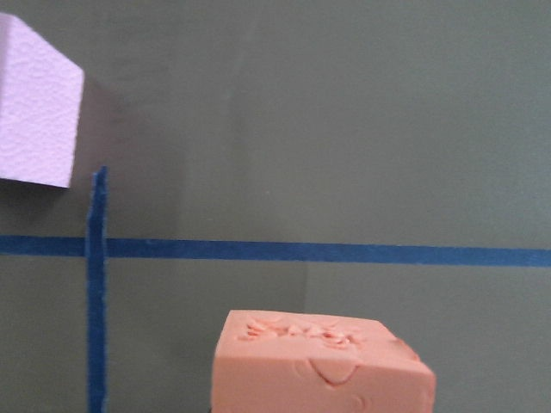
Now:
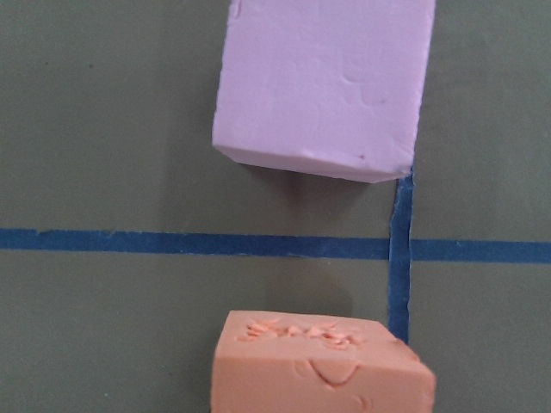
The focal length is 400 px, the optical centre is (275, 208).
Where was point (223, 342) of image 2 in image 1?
moved
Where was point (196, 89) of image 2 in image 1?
out of view
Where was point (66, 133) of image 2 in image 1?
out of view
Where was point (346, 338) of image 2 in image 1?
moved
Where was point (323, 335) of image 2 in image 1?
moved
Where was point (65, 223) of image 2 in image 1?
out of view
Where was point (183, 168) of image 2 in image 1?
out of view
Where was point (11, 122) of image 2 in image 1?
out of view
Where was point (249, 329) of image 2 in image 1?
moved
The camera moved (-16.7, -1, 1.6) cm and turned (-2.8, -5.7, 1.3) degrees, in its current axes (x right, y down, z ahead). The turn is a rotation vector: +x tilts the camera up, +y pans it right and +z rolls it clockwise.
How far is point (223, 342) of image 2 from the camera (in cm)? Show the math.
Match in image 1: it moved, so can't triangulate
Depth ≈ 12.6 cm
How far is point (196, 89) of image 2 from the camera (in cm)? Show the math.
Match in image 1: out of view, so can't triangulate
Depth ≈ 18.2 cm
